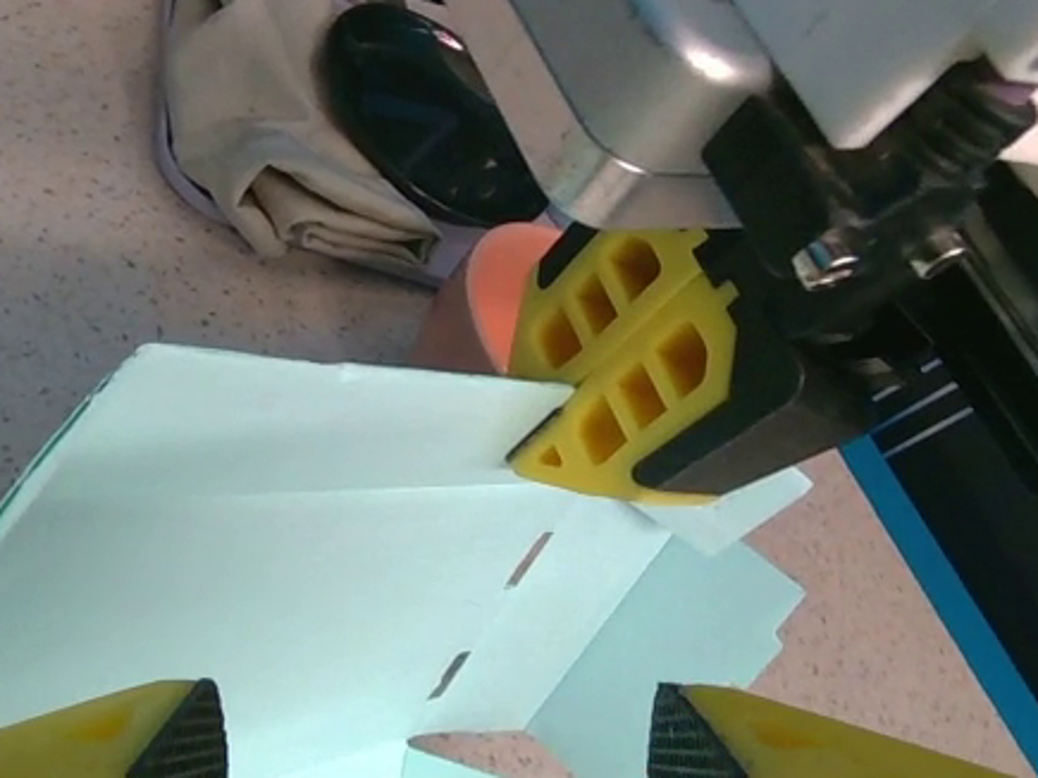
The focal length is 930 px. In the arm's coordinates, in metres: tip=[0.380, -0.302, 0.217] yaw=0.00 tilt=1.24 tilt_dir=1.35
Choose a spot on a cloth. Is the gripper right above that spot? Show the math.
Cloth: at (258, 82)
Where the gripper would land: below the image
Gap right in the image: about 0.003 m
Gap up in the image: about 0.326 m
Image right, in the arm's axes = (cos(yaw), sin(yaw)) = (cos(0.00), sin(0.00)) = (1.000, 0.000)
Image up, in the arm's axes = (-sin(yaw), cos(yaw)) = (0.000, 1.000)
Move = gap right * image right + gap up * image up = 0.003 * (1.000, 0.000) + 0.326 * (0.000, 1.000) = (0.003, 0.326) m
Goal = tip + move = (0.380, -0.302) + (0.003, 0.326) = (0.383, 0.024) m
Length of the move = sqrt(0.003^2 + 0.326^2) = 0.326 m
Lined up (within 0.02 m)? 0.326 >= 0.02, so no
